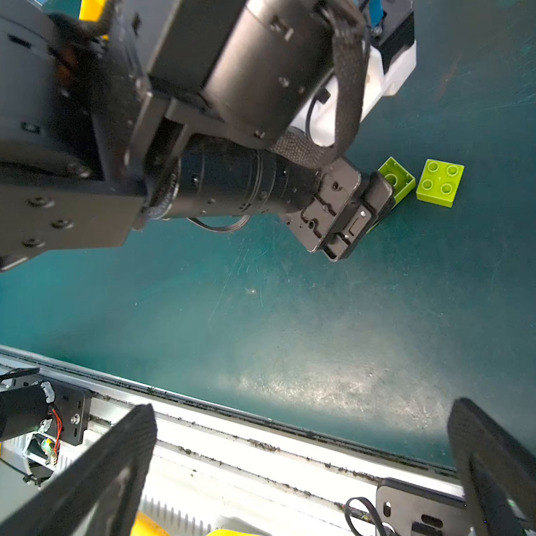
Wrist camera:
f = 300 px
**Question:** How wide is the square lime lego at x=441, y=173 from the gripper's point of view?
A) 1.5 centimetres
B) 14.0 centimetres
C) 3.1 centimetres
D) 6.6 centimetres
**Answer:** C) 3.1 centimetres

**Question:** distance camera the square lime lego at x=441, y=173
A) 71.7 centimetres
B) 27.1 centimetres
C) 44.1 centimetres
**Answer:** B) 27.1 centimetres

